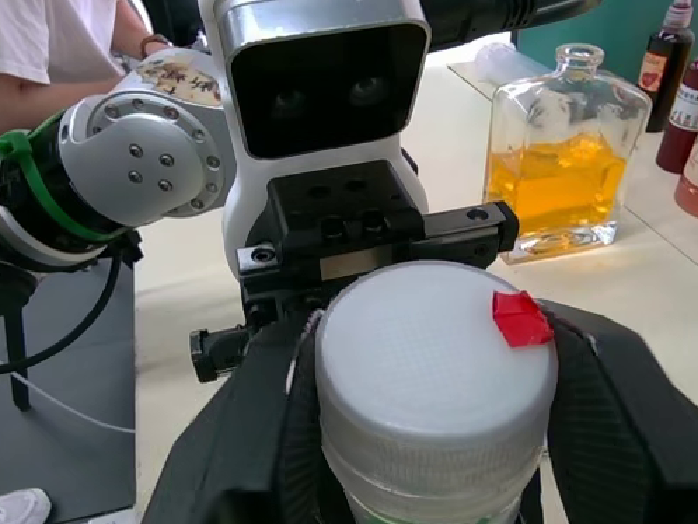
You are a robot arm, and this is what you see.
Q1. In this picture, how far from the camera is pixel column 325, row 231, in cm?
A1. 12.9 centimetres

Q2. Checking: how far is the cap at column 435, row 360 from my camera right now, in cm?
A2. 7.8 centimetres

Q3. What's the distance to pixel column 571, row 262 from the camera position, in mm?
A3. 400 millimetres

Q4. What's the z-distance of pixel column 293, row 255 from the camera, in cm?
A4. 12.6 centimetres

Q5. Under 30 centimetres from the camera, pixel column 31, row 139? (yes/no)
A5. yes

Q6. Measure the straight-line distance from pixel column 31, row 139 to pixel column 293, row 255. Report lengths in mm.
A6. 166 millimetres

